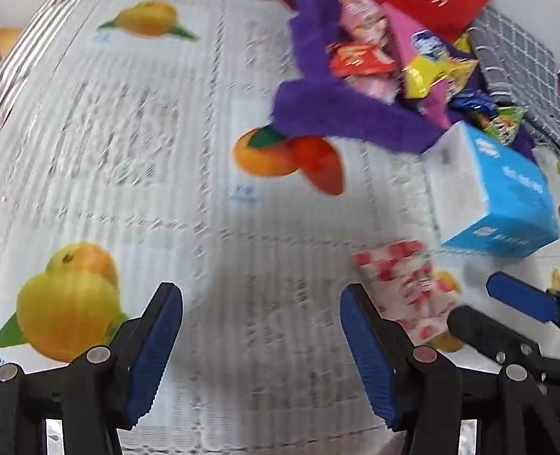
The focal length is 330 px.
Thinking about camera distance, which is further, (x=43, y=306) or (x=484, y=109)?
(x=484, y=109)

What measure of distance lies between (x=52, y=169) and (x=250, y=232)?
0.126 meters

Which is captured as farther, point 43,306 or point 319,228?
point 319,228

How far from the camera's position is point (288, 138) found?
230 millimetres

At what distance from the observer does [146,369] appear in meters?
0.077

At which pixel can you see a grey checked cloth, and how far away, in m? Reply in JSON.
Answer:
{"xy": [520, 74], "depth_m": 0.425}

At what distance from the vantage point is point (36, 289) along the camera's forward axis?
0.431 ft

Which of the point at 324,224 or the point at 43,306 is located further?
the point at 324,224

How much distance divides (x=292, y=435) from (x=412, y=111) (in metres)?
0.285

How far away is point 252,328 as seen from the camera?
0.169m

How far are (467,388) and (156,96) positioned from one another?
0.231m

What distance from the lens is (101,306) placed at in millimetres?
144

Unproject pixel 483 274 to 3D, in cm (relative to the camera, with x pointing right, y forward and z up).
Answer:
(18.3, 25.5, -4.5)

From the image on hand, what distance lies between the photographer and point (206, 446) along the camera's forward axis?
13.5 centimetres

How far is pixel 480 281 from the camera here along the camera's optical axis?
25.1 centimetres

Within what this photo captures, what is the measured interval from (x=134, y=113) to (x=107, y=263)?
0.331 feet

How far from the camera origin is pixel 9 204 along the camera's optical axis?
0.461 ft

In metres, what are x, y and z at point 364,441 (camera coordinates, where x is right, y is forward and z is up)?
(0.051, 0.163, -0.128)
